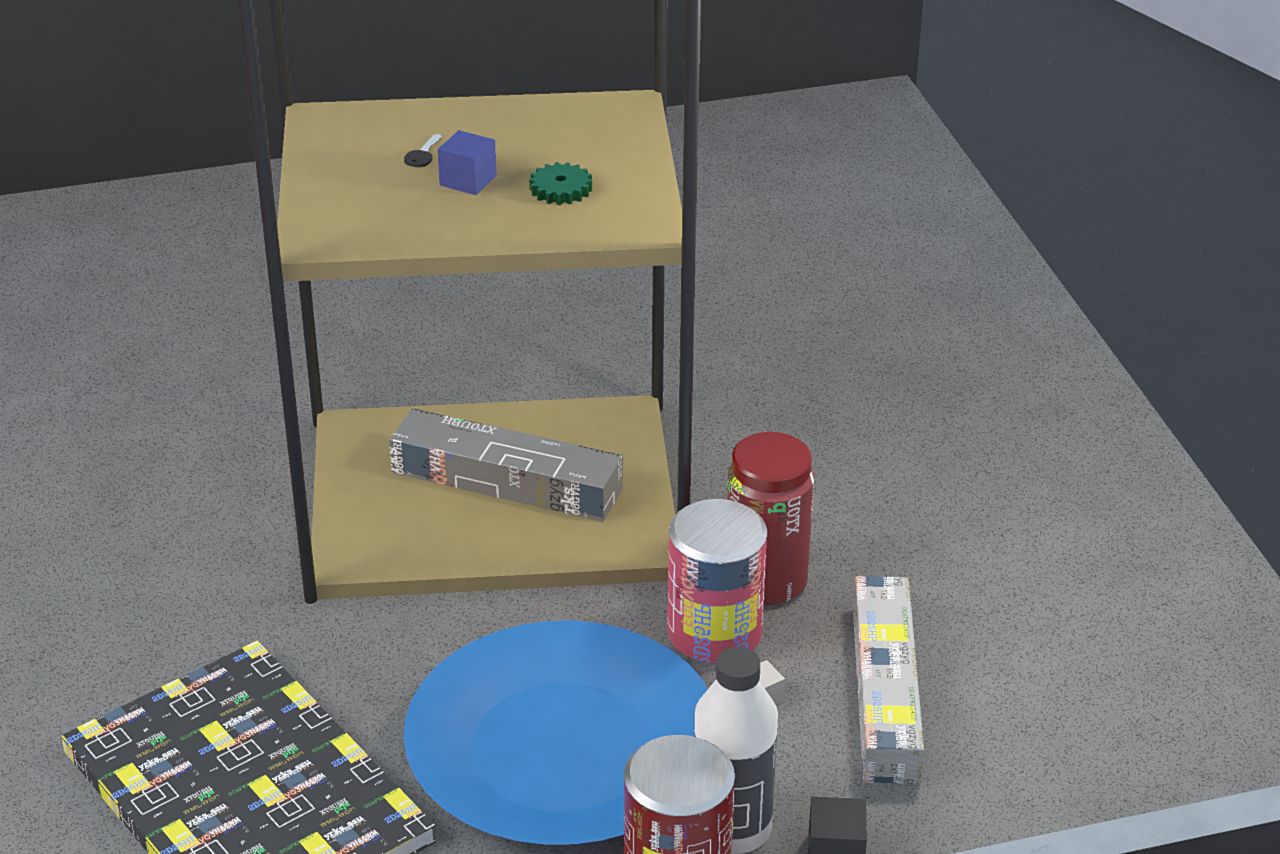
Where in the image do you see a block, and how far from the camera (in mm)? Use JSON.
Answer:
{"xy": [467, 162], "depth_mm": 1726}

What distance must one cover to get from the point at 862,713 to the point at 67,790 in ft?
1.911

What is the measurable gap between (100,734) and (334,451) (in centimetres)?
36.7

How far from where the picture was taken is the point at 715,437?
6.657 feet

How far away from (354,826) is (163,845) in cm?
13.3

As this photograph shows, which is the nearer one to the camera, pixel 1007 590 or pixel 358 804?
pixel 358 804

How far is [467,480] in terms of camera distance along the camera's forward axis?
6.359 feet

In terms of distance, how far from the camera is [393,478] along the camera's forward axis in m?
1.959

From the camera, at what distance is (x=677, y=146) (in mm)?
2420

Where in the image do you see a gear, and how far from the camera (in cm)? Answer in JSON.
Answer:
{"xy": [560, 183], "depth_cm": 173.7}

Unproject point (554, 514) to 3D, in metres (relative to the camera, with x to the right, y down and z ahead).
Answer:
(-0.070, 0.072, 1.922)

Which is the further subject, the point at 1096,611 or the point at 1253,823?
the point at 1096,611

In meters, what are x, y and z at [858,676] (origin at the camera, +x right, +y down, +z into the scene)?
(0.166, 0.189, 1.773)

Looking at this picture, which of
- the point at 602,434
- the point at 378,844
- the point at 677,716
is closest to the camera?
the point at 378,844

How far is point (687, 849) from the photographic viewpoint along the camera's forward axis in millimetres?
1554

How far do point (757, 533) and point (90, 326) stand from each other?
0.740 metres

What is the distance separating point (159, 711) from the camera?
1.735 meters

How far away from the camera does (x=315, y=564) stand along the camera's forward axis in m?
1.871

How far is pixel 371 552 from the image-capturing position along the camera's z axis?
1.883m
